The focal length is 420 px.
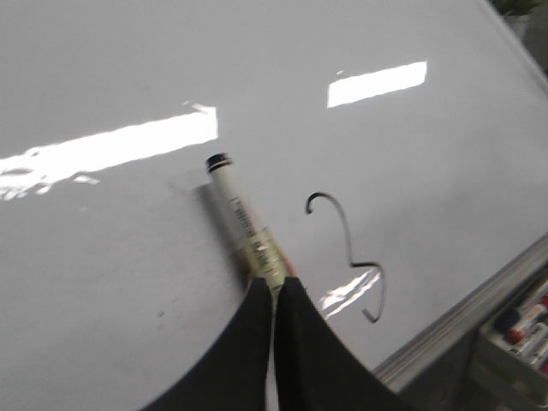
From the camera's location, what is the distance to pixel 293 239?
0.894 ft

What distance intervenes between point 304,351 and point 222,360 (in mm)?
15

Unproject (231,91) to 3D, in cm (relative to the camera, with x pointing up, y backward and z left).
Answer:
(6.7, -29.3, 3.0)

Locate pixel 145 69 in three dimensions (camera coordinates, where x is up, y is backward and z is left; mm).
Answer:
(74, -264, 80)

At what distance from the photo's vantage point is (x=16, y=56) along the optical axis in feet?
0.74

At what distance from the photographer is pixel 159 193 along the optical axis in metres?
0.24

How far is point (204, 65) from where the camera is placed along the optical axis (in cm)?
28.8

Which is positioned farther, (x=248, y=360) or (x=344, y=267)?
(x=344, y=267)

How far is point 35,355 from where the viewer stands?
0.629 ft

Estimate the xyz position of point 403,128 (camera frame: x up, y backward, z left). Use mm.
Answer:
(51, -365, -111)

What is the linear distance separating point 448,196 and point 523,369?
0.24m

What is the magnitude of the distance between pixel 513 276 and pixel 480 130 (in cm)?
14.8

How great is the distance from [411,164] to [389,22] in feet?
0.51

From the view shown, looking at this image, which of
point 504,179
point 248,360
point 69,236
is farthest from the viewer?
point 504,179

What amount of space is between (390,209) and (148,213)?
7.20 inches

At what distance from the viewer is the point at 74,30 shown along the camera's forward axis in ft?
0.82

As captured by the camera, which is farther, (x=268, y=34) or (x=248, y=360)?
(x=268, y=34)

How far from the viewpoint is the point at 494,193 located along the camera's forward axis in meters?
0.40

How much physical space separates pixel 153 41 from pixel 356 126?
0.539 ft

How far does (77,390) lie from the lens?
19.3cm

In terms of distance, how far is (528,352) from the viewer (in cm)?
47.9

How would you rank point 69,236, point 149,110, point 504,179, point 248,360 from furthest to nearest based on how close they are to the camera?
point 504,179, point 149,110, point 69,236, point 248,360

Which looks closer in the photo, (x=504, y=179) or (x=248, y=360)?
(x=248, y=360)
